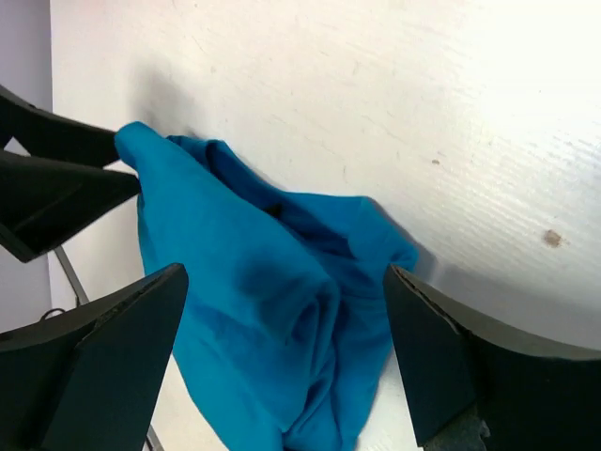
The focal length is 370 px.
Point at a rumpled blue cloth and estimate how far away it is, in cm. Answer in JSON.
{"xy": [254, 301], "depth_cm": 17.1}
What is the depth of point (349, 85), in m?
0.194
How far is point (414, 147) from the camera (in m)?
0.173
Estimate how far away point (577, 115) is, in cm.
12.9
